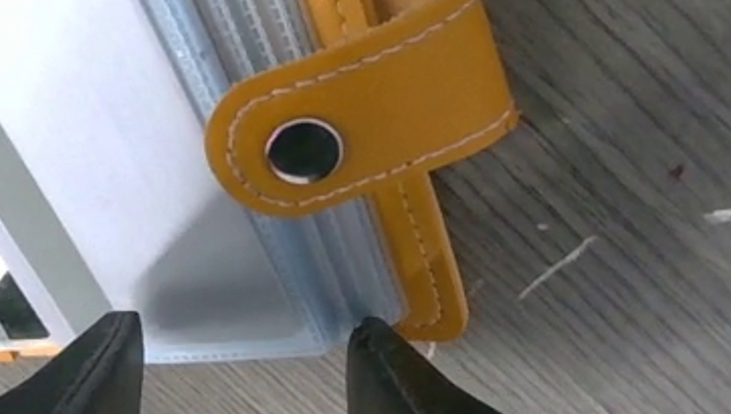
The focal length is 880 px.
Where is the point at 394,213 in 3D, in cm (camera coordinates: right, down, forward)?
(0.4, 0.1, 13.0)

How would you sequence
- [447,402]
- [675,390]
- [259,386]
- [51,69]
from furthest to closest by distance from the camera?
[259,386] > [675,390] > [51,69] > [447,402]

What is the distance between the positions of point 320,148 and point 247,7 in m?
0.02

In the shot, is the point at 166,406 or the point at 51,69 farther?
the point at 166,406

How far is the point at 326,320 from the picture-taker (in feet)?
0.45

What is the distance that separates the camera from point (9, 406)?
9.5 centimetres

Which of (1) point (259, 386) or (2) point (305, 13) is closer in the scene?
(2) point (305, 13)

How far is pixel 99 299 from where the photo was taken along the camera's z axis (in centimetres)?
15.0

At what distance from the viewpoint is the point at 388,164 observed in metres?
0.11

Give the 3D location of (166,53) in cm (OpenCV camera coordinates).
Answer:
(-2.7, -2.1, 11.8)

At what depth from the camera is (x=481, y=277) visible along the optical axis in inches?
5.69

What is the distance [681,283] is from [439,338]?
3.7 cm

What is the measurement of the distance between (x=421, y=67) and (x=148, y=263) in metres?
0.06

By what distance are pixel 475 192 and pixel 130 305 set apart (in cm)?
6.2

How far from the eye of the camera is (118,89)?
124 mm

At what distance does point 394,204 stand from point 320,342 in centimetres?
2.8

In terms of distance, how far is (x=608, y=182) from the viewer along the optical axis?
5.09 inches

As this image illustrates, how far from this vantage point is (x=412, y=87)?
0.11 m

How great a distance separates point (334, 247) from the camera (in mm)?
131

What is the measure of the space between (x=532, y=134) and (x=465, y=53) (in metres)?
0.03

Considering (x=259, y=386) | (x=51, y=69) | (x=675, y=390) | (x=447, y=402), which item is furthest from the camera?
(x=259, y=386)

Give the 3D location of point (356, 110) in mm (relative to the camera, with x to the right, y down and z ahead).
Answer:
(-1, -12, 106)
